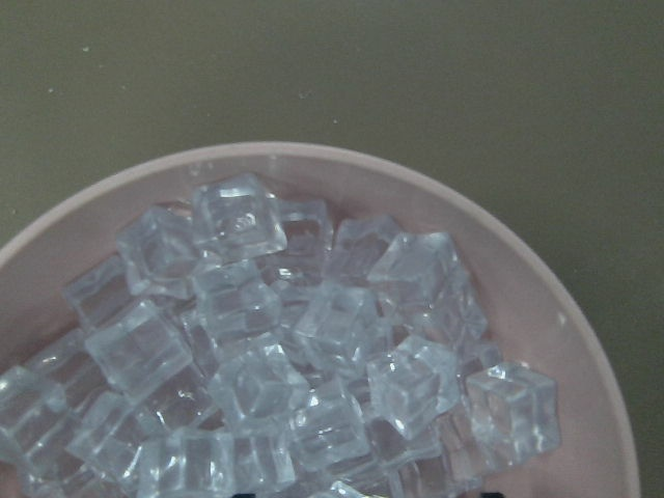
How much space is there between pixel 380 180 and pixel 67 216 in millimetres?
85

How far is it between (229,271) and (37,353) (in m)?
0.070

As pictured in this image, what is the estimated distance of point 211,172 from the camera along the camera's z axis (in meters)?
0.137

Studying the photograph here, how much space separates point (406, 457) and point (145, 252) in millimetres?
114

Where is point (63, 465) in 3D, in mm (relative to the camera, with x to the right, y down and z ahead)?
(-86, 69, 154)

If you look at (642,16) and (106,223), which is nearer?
(106,223)

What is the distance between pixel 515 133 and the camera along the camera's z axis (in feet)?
0.767

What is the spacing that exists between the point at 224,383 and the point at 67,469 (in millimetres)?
57

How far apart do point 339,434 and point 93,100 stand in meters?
0.187

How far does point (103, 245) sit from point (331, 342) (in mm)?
78

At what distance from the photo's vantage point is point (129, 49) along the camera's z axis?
22.8 cm

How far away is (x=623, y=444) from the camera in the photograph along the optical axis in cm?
13.1

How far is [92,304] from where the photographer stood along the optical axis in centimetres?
15.7

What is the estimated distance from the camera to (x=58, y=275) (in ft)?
0.482

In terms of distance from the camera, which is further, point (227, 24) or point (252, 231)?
point (227, 24)

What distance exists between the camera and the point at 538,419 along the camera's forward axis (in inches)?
6.00

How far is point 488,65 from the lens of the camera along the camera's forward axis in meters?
0.234

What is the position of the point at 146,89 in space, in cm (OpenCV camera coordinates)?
(-8.8, -7.7, 22.8)

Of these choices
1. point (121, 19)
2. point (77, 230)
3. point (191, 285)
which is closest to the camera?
point (77, 230)

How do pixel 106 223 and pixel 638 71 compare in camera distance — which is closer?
pixel 106 223

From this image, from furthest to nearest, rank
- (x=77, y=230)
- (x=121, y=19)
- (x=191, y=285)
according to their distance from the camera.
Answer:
(x=121, y=19)
(x=191, y=285)
(x=77, y=230)

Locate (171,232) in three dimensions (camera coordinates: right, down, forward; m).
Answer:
(-0.050, -0.006, 0.150)

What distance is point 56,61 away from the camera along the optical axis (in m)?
0.227
